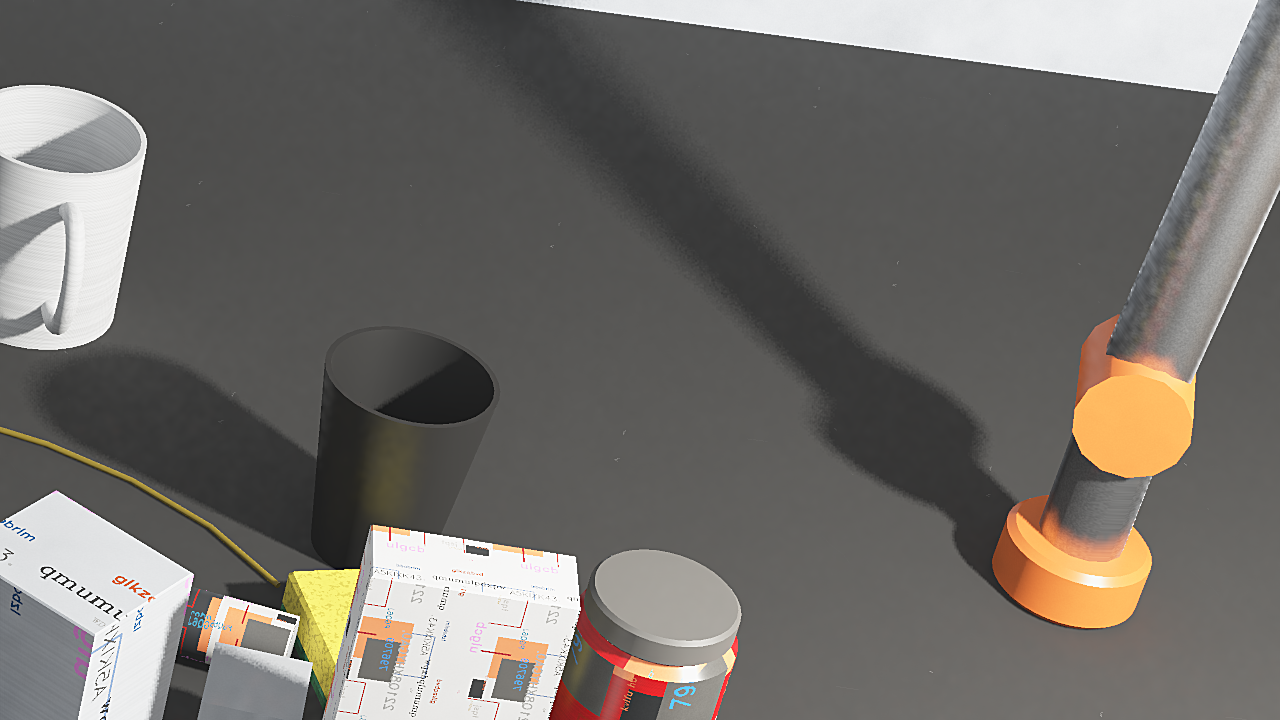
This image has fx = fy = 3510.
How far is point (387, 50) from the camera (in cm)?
221.9
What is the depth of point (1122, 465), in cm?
180.8
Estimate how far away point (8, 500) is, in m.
1.725
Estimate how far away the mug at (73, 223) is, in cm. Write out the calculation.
Real span ≈ 13.7 cm
Edges: (73, 89), (73, 346)
Span in the image = 346 − 89 = 257 px
Depth = focal length × real span / span in the image = 3510 × 13.7 / 257 = 187.1 cm
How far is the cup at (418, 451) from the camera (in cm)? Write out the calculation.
Real span ≈ 7.7 cm
Edges: (318, 444), (474, 456)
Span in the image = √((474 − 318)² + (456 − 444)²) = 156 px
Depth = focal length × real span / span in the image = 3510 × 7.7 / 156 = 173.2 cm
